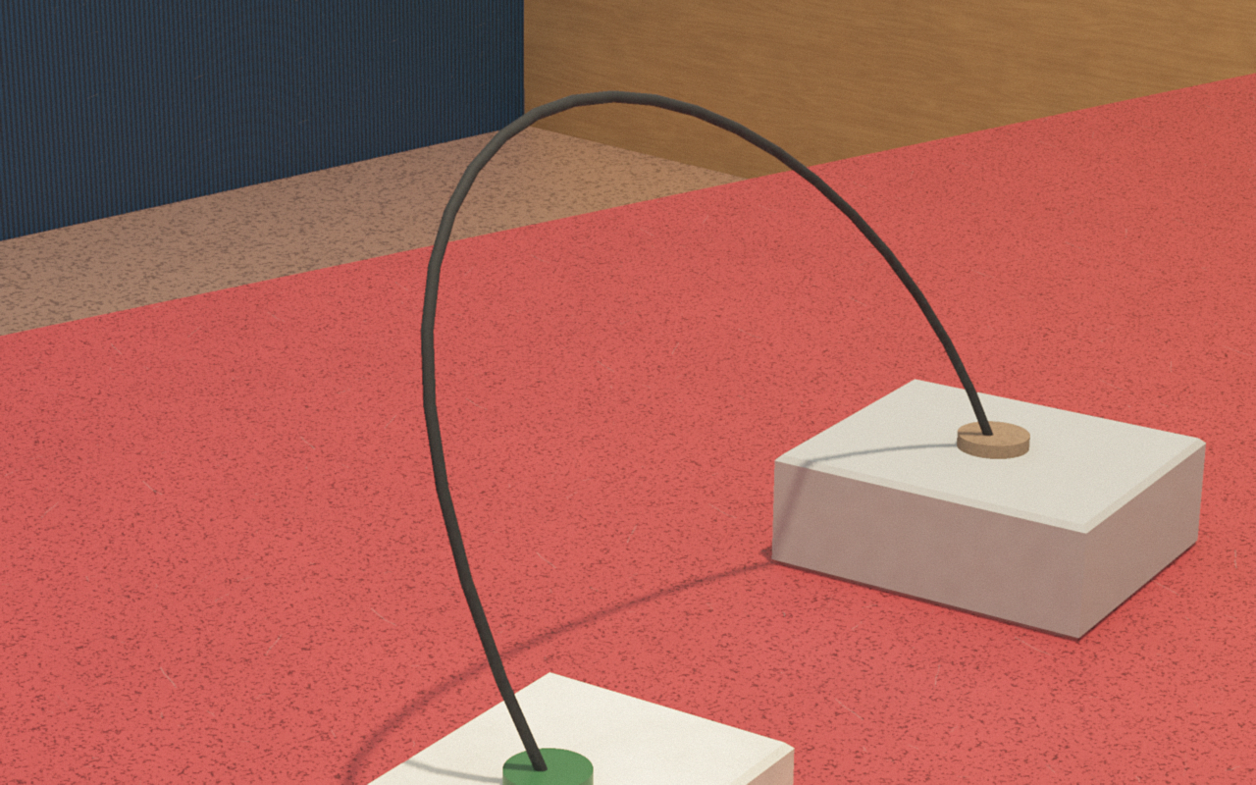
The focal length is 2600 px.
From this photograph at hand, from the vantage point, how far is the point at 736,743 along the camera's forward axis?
736 millimetres

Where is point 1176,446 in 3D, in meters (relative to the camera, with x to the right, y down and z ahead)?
(0.195, 0.019, 0.924)

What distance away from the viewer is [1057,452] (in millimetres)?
917

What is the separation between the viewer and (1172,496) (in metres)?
0.914

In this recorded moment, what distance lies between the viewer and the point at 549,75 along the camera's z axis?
451.7cm

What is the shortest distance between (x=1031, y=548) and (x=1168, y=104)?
2.701 ft

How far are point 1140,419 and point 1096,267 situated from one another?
0.223 meters

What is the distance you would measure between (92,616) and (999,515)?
0.307 metres

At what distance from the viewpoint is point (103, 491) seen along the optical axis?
0.988 m

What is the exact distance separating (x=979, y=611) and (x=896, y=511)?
0.145 ft

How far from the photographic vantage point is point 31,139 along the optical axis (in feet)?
12.655

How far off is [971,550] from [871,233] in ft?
0.374

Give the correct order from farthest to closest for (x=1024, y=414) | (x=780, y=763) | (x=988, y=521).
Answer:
(x=1024, y=414) > (x=988, y=521) > (x=780, y=763)

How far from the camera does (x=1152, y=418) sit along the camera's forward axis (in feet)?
3.528

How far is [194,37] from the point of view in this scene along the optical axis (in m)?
4.028

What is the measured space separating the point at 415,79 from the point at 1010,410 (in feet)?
11.478

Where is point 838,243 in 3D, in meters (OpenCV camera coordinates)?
(0.107, -0.076, 1.321)

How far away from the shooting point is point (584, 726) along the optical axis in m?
0.746

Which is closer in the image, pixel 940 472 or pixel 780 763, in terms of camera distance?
pixel 780 763

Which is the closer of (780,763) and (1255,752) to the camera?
(780,763)

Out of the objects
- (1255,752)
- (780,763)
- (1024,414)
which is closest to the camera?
(780,763)

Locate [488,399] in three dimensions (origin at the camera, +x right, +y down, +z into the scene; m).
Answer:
(-0.059, 0.003, 1.091)

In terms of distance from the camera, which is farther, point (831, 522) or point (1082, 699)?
point (831, 522)
